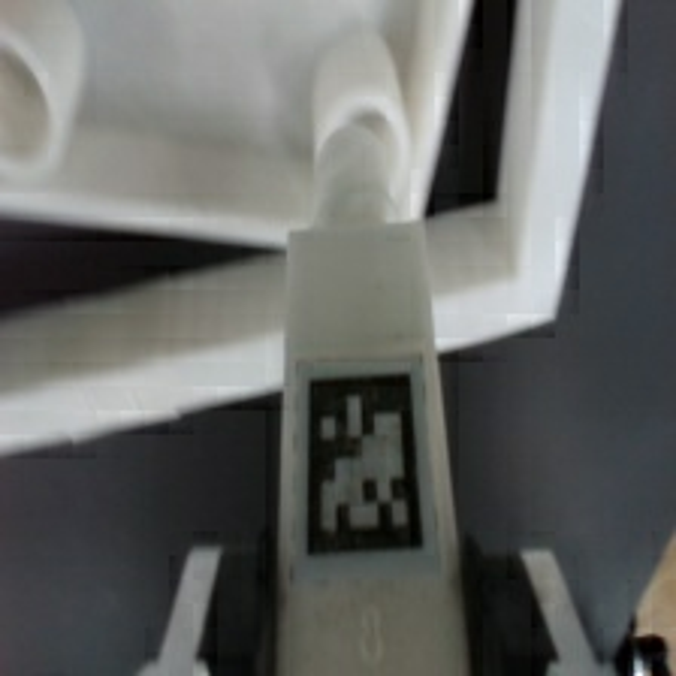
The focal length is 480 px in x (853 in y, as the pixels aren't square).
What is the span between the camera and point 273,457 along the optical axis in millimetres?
286

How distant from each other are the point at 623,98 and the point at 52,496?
1.057 feet

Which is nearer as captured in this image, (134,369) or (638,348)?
(134,369)

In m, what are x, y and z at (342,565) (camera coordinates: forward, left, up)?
(0.077, 0.000, -0.021)

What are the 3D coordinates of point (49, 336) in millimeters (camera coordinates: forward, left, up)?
(211, 129, -1)

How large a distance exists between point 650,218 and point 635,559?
219 mm

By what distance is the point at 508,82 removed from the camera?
19.4 centimetres

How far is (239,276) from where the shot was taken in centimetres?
21.6

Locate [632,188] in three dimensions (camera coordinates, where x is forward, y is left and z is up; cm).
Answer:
(22.2, -13.4, 3.8)

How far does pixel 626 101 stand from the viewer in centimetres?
20.2

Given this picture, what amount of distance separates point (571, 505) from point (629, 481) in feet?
0.126

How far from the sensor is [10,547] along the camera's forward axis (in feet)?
0.999

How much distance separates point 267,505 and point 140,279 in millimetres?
125

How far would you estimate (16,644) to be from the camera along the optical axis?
35.9cm

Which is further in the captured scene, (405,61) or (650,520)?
(650,520)

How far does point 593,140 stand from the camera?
20.9 centimetres

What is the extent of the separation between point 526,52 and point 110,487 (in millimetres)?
259

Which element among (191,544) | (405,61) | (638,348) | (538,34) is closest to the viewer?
(538,34)

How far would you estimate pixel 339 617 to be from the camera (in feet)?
0.243

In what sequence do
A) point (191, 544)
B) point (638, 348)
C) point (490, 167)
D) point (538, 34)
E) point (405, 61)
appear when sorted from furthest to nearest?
point (191, 544)
point (638, 348)
point (490, 167)
point (405, 61)
point (538, 34)

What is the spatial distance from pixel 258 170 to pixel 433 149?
0.069 meters

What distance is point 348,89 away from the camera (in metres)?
0.164
